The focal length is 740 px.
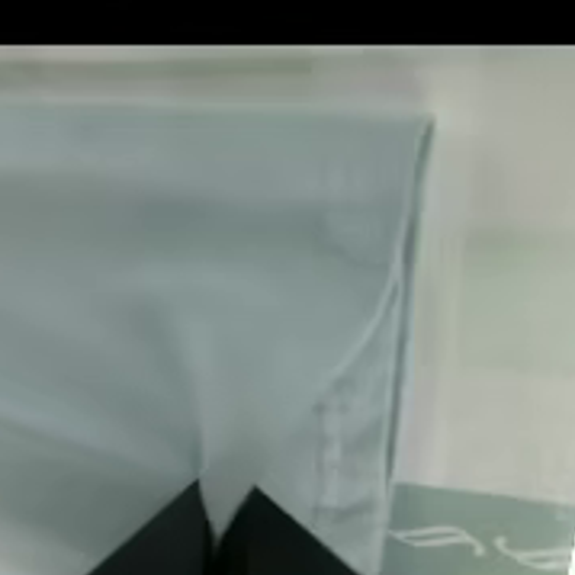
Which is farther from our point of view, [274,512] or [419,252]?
[419,252]

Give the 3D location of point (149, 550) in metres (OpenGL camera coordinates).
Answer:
(-0.027, -0.051, -0.137)

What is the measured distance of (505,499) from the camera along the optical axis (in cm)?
25.7

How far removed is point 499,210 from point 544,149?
2.0cm

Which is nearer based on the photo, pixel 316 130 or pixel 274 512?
pixel 274 512

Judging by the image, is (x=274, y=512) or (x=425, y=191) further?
(x=425, y=191)

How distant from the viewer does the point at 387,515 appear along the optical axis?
26.7 centimetres

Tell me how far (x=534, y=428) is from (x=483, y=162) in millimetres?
90

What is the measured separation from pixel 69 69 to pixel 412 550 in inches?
8.18

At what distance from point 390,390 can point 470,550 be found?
7.0 centimetres

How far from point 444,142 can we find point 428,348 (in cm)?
6.5

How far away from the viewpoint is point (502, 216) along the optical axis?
22.5 cm

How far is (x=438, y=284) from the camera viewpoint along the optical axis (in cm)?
23.7

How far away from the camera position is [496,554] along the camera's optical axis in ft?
0.866

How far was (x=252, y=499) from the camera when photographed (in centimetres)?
17.2

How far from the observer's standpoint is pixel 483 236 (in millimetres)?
228

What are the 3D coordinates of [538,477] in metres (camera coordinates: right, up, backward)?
(0.083, -0.064, -0.251)

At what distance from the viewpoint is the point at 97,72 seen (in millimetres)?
238

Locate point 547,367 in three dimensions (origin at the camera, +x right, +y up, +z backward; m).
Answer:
(0.081, -0.026, -0.240)

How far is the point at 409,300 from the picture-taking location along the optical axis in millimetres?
240

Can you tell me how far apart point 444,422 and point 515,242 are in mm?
66
